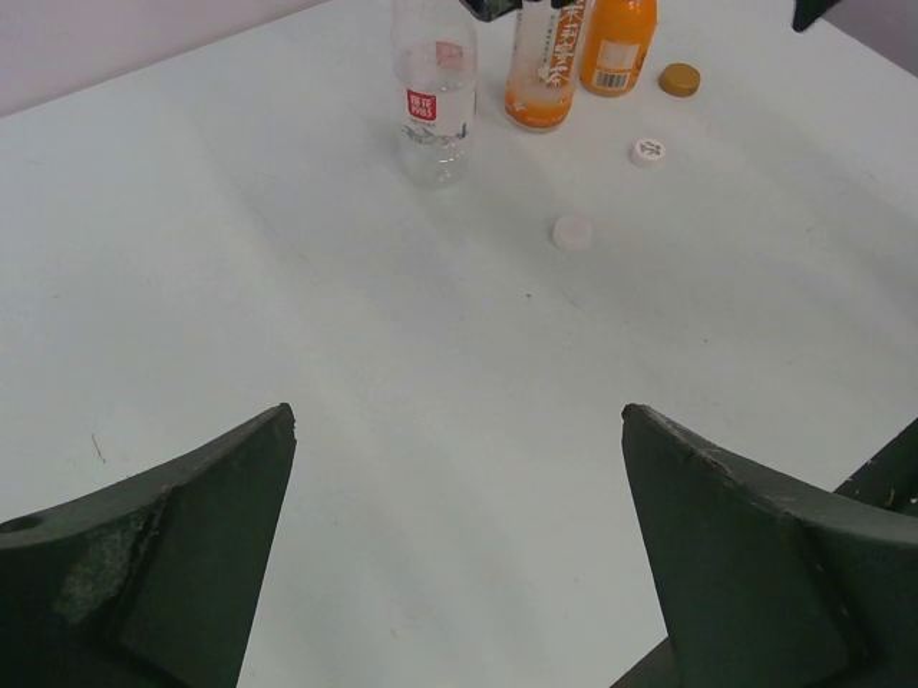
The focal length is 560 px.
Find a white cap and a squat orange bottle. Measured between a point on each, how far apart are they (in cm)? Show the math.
White cap: at (571, 235), depth ≈ 48.6 cm
Squat orange bottle: at (623, 25), depth ≈ 50.8 cm
Offset across the image ≈ 20.5 cm
Depth offset = 50.8 - 48.6 = 2.2 cm
Distance = √(offset across the image² + depth offset²) = √(20.5² + 2.2²) = 20.6 cm
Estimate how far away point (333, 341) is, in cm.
43.9
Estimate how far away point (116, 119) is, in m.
0.549
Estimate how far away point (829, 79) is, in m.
0.592
